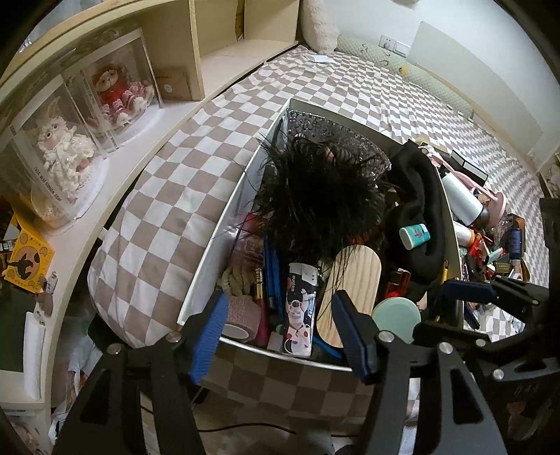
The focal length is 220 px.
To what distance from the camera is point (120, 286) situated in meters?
0.231

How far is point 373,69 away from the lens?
69.8cm

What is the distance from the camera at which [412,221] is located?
0.704 ft

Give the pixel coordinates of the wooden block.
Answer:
(350, 291)

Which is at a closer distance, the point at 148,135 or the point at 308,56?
the point at 148,135

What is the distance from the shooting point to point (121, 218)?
0.270m

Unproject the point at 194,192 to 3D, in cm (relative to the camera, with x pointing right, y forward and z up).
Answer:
(-12.4, 29.8, 7.1)

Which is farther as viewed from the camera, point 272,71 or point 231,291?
point 272,71

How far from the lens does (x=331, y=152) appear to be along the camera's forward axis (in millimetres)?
225

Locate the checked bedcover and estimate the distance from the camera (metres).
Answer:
(158, 196), 0.290 metres

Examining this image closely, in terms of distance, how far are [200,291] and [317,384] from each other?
0.180 metres

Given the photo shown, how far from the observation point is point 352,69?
64.8cm

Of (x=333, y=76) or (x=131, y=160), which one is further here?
(x=333, y=76)

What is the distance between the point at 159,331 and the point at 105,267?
0.132 metres

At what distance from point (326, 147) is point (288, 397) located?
293mm

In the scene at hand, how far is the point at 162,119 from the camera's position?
344 mm

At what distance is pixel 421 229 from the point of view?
197 mm

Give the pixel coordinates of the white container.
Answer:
(224,242)

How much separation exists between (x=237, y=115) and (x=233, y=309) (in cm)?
39.5

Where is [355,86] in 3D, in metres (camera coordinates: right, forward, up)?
(0.264, 0.563, 0.524)

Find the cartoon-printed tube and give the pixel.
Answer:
(299, 308)
